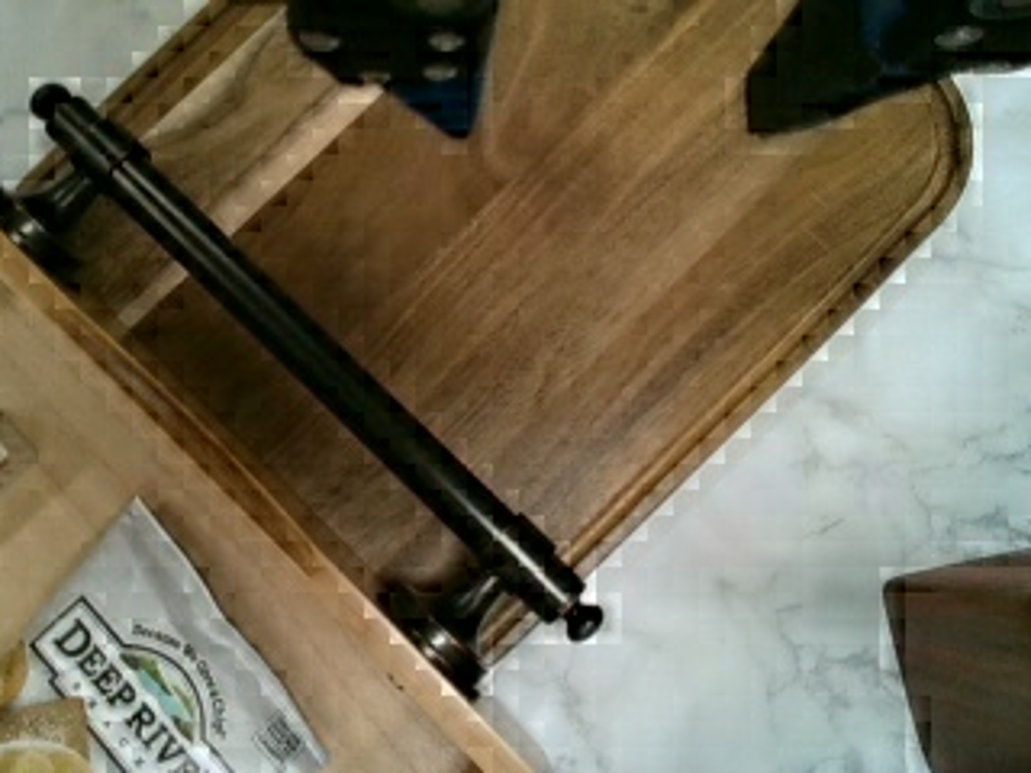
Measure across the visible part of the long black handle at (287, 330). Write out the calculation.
Actual size ≈ 30.0 cm
Edge pixels: (42, 89), (594, 631)
Apparent size = √((594 - 42)² + (631 - 89)²) = 774 px
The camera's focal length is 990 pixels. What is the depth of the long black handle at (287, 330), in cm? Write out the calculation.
Depth = focal length · actual size / apparent size = 990 · 30.0 / 774 = 38.4 cm
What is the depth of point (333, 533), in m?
0.429
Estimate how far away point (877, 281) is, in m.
0.448
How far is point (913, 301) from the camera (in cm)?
45.6
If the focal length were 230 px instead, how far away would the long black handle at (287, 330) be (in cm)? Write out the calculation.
Depth = focal length · actual size / apparent size = 230 · 30.0 / 774 = 8.9 cm
